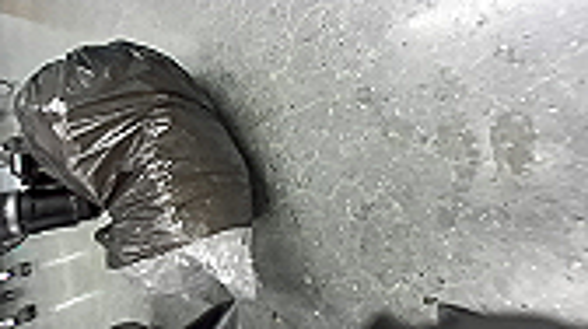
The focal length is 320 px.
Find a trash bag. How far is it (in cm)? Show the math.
Pixel: (127, 138)
Endpoints: (79, 51), (185, 244)
Size in pixels = √((185 − 79)² + (244 − 51)²) = 220 px
Physical size ≈ 21.1 cm
Distance from the camera = focal length × physical size / size in pixels = 320 × 21.1 / 220 = 30.7 cm
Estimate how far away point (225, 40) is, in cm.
44.8
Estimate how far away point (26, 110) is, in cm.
29.8
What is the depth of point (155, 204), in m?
0.286
